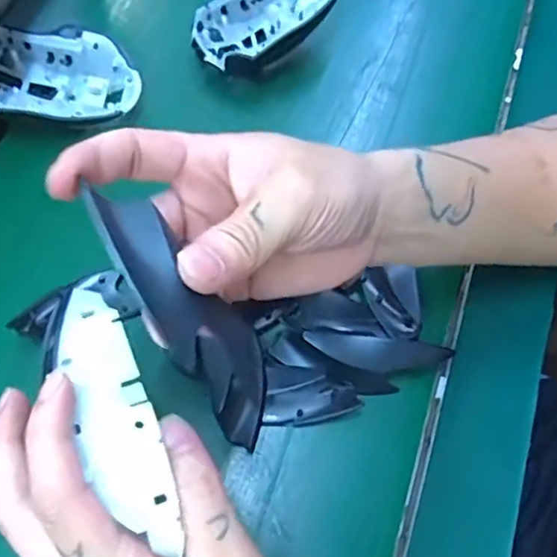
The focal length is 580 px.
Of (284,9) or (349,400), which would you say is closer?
(349,400)

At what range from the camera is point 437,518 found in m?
0.31

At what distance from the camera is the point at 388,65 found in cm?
44.1

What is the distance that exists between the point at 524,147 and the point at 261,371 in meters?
0.18

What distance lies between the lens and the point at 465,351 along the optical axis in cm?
35.4

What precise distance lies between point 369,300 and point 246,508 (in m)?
0.14

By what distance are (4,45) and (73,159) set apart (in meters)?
0.27

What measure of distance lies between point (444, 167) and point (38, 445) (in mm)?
210

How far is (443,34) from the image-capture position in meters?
0.47

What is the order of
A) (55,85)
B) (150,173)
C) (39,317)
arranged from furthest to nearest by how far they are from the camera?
(55,85) > (39,317) > (150,173)

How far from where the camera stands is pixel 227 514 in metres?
0.21

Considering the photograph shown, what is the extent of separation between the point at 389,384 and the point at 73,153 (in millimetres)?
216

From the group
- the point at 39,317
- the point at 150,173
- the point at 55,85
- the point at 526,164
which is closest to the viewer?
the point at 150,173

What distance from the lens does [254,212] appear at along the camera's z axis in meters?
0.21

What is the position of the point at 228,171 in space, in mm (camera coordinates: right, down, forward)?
(-21, -43, 237)

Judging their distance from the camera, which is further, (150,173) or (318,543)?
(318,543)

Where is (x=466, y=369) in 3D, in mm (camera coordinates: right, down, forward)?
(110, 54, 350)

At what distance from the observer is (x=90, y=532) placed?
19.0 centimetres

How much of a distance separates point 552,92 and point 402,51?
0.487 feet

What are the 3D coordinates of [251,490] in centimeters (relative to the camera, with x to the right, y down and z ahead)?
(-1.5, 11.4, 31.1)

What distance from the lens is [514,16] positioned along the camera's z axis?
0.48 meters

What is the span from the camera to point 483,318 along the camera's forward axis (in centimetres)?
35.8

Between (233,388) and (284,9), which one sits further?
(284,9)
